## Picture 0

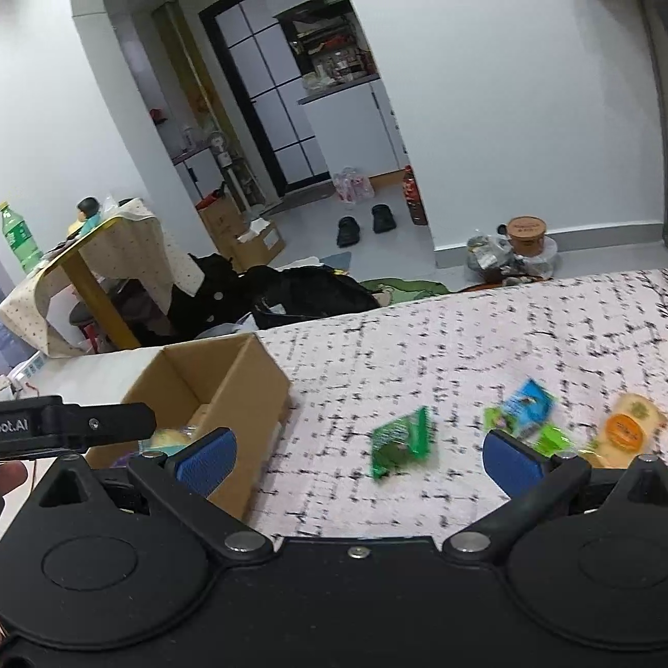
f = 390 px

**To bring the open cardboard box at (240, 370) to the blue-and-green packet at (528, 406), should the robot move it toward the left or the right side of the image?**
right

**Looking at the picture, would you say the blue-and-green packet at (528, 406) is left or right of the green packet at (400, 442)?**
right

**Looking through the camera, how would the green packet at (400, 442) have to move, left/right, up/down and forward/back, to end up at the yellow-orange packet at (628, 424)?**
15.1 centimetres right / 2.3 centimetres up / 8.3 centimetres back

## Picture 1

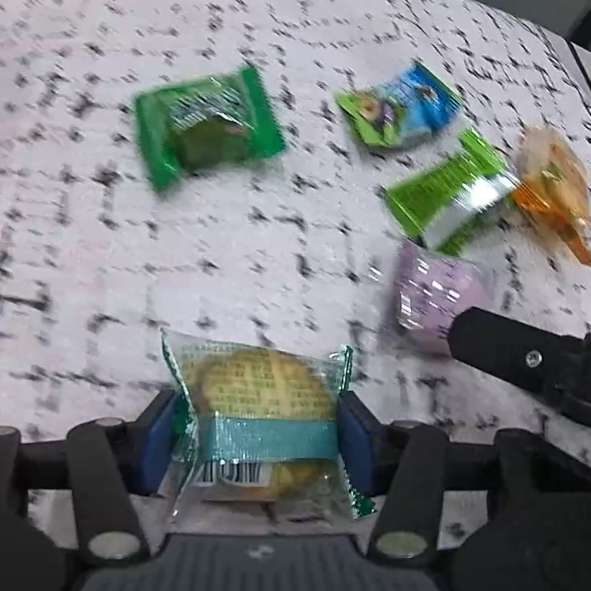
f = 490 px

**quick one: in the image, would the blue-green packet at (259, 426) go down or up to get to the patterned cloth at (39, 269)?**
up

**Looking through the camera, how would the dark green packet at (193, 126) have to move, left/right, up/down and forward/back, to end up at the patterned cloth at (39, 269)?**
5.9 centimetres left / 5.7 centimetres down / 0.8 centimetres back

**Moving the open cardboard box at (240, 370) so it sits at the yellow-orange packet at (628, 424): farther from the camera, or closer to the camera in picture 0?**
closer

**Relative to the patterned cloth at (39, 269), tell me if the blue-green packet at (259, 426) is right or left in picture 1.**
right

